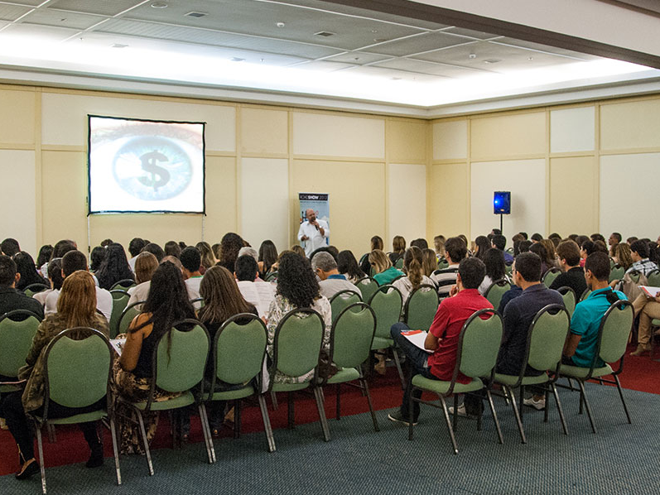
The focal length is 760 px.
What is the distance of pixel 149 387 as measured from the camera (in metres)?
4.70

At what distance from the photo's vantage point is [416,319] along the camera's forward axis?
6.88 metres

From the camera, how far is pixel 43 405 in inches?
168

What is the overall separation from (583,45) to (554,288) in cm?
312

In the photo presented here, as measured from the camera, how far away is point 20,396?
4.47 m

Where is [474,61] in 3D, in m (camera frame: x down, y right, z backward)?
(-3.45, 2.68, -14.21)

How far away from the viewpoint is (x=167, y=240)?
15.3 m

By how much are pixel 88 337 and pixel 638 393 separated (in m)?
4.78

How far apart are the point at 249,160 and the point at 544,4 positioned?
30.9 feet

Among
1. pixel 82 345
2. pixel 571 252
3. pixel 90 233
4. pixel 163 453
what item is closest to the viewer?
pixel 82 345

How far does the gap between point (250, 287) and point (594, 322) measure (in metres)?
2.62

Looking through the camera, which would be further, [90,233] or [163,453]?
[90,233]

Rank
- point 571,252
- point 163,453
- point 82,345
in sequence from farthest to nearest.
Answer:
point 571,252, point 163,453, point 82,345

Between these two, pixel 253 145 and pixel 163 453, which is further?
pixel 253 145

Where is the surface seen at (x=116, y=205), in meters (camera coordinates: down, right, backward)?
(-0.79, -4.04, -14.49)

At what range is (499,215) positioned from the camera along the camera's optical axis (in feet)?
57.3

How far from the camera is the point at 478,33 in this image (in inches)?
459

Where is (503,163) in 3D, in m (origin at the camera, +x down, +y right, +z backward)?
(-1.92, 3.99, -17.50)

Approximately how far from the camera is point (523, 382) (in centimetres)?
525

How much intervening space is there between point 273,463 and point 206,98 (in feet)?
38.4

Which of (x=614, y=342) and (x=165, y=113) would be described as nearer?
(x=614, y=342)

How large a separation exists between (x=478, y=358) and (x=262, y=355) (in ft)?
4.61

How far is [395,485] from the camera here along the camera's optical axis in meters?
4.37
